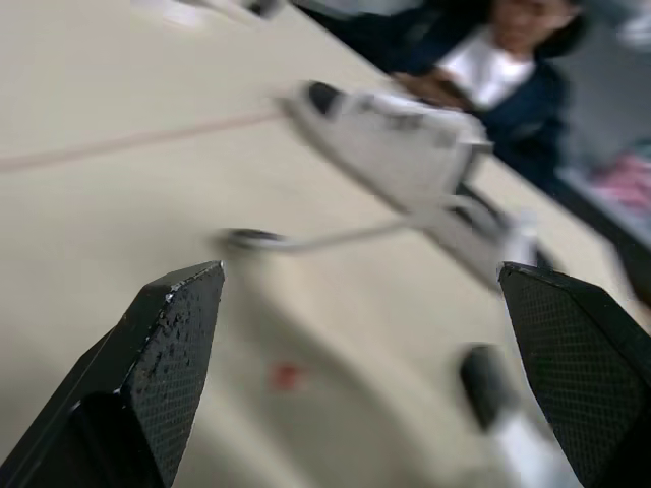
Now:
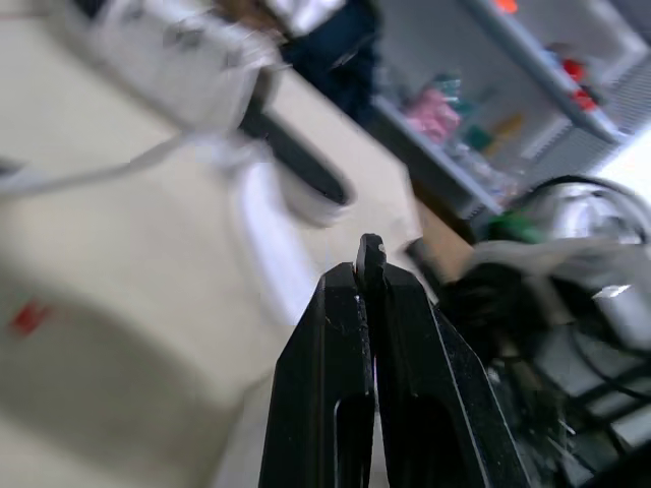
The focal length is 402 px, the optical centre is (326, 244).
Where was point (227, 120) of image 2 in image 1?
[437, 196]
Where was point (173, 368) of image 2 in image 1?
[404, 448]
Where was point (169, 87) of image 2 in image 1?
[385, 167]
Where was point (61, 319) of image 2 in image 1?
[312, 380]
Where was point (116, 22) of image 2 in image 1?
[347, 115]
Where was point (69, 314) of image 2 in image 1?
[318, 376]
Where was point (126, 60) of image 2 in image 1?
[351, 145]
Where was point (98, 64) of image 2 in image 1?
[327, 150]
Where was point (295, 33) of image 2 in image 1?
[479, 108]
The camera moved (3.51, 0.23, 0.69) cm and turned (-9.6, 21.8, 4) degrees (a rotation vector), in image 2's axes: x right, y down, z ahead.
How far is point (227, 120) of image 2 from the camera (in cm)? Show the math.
Same point in image 1: (437, 196)
Lens distortion: small
With the camera's turn undone = (437, 196) rotated by (9.6, -21.8, -4) degrees = (276, 125)
Parallax in x = 276 − 227 = 49 px
Pixels from centre = 276 − 326 = -50 px
Depth = (focal length × move right − pixels from centre × move ahead) / parallax = (402 × 3.51 − (-50) × 0.69) / 49 = (1411.02 − (-34.5)) / 49 = 1445.52 / 49 = 29.5 cm
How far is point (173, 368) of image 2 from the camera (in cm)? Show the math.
Same point in image 1: (404, 448)
Lens distortion: small
With the camera's turn undone = (404, 448) rotated by (9.6, -21.8, -4) degrees = (260, 368)
Parallax in x = 260 − 173 = 87 px
Pixels from centre = 260 − 326 = -66 px
Depth = (focal length × move right − pixels from centre × move ahead) / parallax = (402 × 3.51 − (-66) × 0.69) / 87 = (1411.02 − (-45.54)) / 87 = 1456.56 / 87 = 16.7 cm
